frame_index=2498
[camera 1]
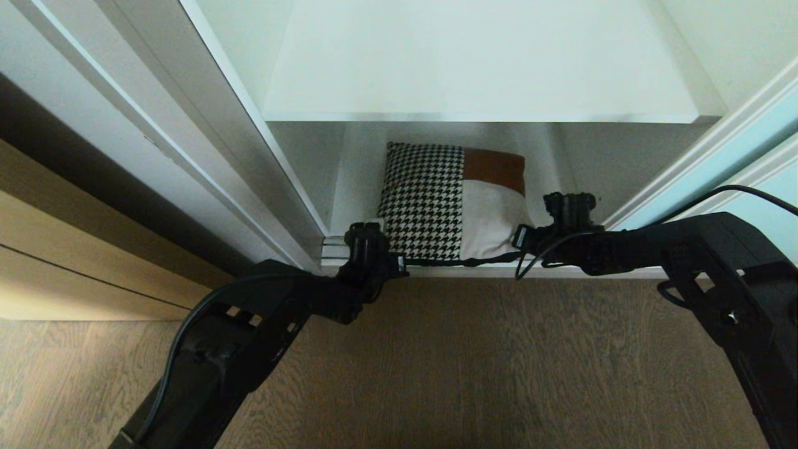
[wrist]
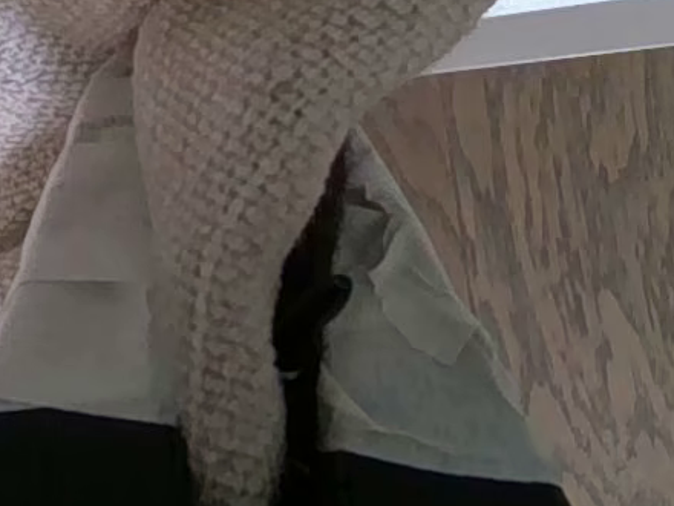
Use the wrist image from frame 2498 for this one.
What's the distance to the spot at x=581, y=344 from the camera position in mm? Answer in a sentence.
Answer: The depth is 345 millimeters.
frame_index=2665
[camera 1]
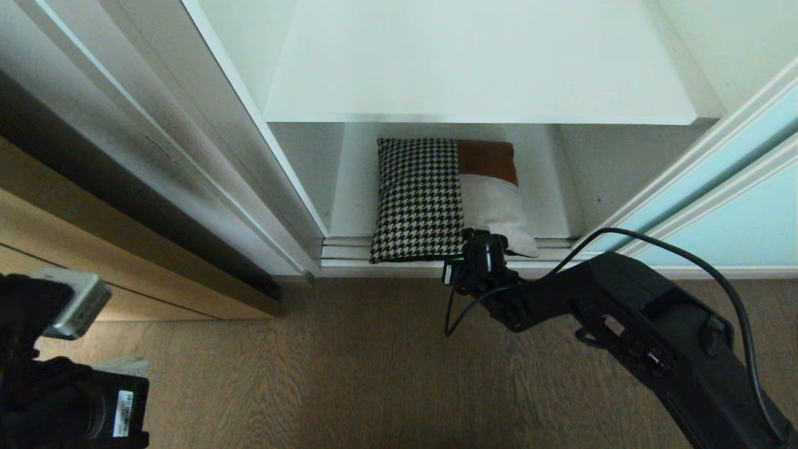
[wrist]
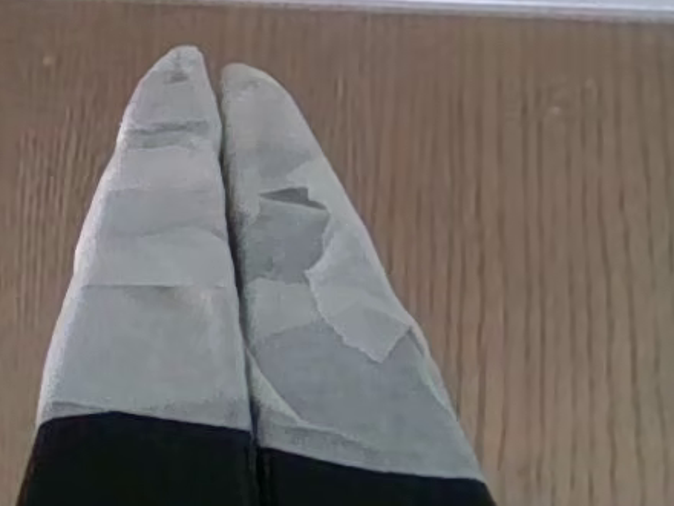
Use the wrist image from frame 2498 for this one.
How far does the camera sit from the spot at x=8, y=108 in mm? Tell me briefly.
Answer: Roughly 117 millimeters.
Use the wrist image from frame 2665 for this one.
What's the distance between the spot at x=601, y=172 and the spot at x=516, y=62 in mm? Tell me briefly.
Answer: Approximately 41 millimeters.
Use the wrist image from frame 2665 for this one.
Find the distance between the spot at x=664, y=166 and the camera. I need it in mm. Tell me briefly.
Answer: About 319 millimeters from the camera.
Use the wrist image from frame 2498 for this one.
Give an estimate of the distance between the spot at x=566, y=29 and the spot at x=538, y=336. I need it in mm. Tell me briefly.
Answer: Roughly 121 millimeters.
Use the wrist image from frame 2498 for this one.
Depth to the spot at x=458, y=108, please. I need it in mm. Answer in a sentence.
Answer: It's about 325 millimeters away.
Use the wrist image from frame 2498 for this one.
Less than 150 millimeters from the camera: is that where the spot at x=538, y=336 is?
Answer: no
